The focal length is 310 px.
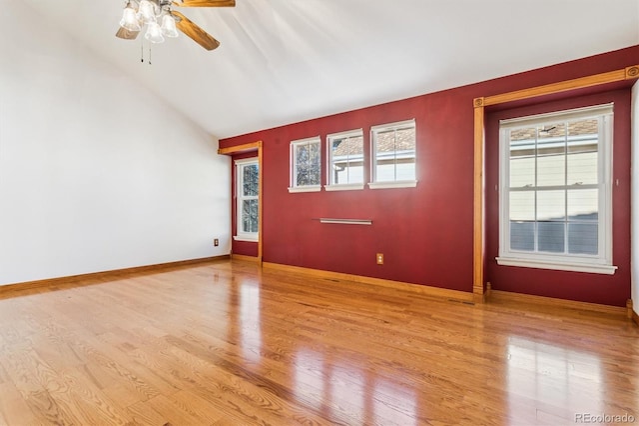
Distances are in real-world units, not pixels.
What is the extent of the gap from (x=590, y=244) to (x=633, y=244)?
31 centimetres

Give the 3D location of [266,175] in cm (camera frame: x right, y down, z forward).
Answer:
(-91, -64, 525)

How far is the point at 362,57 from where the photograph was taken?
3168 millimetres

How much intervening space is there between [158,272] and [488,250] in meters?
4.59

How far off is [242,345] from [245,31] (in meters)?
3.05

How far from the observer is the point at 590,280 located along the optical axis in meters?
2.93

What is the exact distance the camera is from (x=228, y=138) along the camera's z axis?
5.79 m

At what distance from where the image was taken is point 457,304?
313cm

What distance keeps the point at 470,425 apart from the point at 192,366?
155cm

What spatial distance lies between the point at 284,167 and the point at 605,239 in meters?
4.02

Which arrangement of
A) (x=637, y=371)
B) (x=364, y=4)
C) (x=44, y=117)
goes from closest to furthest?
(x=637, y=371), (x=364, y=4), (x=44, y=117)

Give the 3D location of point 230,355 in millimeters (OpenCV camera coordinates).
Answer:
(-591, 940, 2033)

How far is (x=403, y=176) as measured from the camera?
381 cm

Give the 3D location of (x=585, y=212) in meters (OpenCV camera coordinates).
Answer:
(2.60, 0.00, 3.01)

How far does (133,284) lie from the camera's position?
13.1 feet

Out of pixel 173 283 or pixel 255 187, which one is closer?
pixel 173 283

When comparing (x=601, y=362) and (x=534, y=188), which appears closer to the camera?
(x=601, y=362)

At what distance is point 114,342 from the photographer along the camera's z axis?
2254 millimetres

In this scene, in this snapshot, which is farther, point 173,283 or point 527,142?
point 173,283

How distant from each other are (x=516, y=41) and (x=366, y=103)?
5.62ft

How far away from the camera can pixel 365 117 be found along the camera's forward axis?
4.08 m

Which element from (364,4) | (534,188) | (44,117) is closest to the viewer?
(364,4)

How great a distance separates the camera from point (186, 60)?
3957 mm
